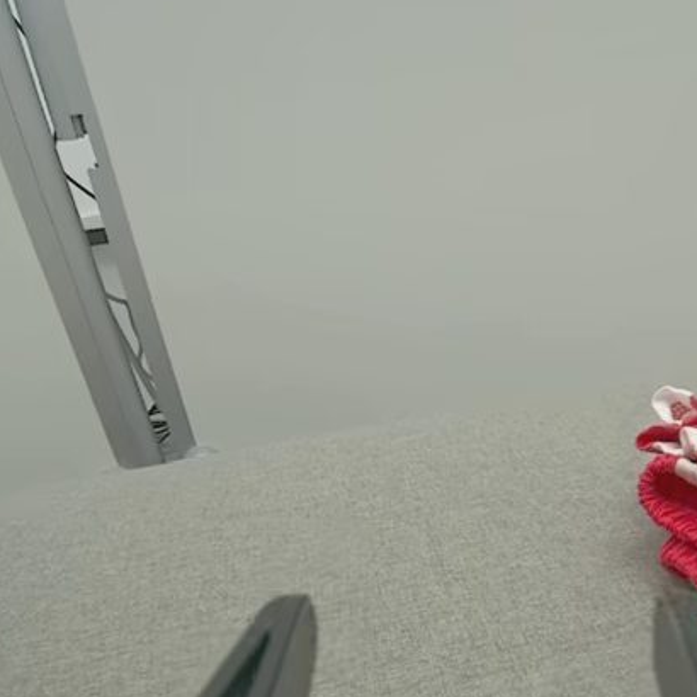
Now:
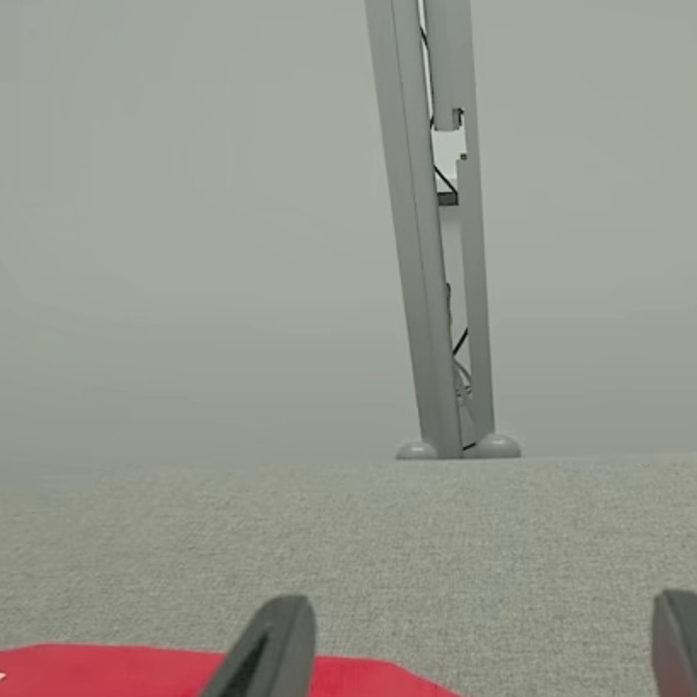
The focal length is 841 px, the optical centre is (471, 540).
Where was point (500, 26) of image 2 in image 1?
[106, 26]
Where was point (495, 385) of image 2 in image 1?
[183, 398]
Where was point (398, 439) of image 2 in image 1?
[93, 464]
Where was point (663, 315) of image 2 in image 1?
[340, 304]
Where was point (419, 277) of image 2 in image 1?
[76, 294]
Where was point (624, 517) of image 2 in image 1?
[255, 498]
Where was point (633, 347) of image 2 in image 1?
[317, 340]
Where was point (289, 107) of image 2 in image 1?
out of view
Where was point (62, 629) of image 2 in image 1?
out of view
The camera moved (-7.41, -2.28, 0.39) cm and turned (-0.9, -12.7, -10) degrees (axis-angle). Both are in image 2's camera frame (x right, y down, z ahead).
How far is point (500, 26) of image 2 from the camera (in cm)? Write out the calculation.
Match in image 1: (106, 26)
Lens distortion: too large to triangulate
Depth by eye ≈ 58.5 cm
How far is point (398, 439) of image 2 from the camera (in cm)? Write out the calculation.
Match in image 1: (93, 464)
Lens distortion: small
Without the rotation = (93, 464) rotated by (0.9, 12.7, 10) degrees = (317, 412)
Parallax in x = 317 - 398 = -81 px
Pixels from centre = 317 - 471 = -154 px
Depth = (focal length · move right - pixels from centre · move ahead) / parallax = (841 · (-7.41) - (-154) · 0.39) / (-81) = (-6231.81 - (-60.06)) / (-81) = -6171.75 / (-81) = 76.2 cm
